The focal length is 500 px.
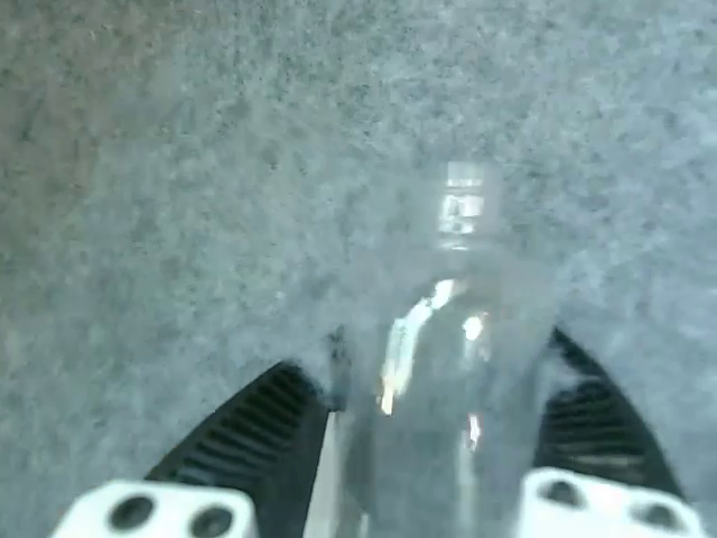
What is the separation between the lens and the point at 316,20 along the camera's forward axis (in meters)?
0.136

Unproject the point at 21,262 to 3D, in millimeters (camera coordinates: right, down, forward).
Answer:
(-110, -2, 166)

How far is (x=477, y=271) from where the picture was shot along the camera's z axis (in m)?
0.117

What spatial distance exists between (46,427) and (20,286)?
0.046 m

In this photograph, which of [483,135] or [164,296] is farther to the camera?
[164,296]

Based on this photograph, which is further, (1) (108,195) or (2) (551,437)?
(1) (108,195)

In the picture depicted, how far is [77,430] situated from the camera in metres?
0.158

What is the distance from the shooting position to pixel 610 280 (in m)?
0.114

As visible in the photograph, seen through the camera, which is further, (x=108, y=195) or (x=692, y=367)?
(x=108, y=195)

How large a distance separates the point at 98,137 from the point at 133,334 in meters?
0.062

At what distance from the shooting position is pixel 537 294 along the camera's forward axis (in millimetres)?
116

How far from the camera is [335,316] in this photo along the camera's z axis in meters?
0.133

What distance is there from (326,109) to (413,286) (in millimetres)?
53

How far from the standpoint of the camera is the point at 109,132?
0.512 feet

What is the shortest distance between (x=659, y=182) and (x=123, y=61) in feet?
0.495

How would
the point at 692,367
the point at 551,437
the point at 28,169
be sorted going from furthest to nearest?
1. the point at 28,169
2. the point at 692,367
3. the point at 551,437

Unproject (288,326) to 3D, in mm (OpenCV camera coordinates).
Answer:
(-19, 16, 138)

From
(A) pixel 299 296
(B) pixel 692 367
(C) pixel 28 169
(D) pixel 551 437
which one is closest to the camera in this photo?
(D) pixel 551 437

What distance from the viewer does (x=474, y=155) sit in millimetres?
124

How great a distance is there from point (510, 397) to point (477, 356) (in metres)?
0.012

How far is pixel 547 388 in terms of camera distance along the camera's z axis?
103 millimetres

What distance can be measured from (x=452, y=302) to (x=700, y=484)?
2.57 inches

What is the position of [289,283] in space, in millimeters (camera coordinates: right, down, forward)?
(-19, 4, 138)
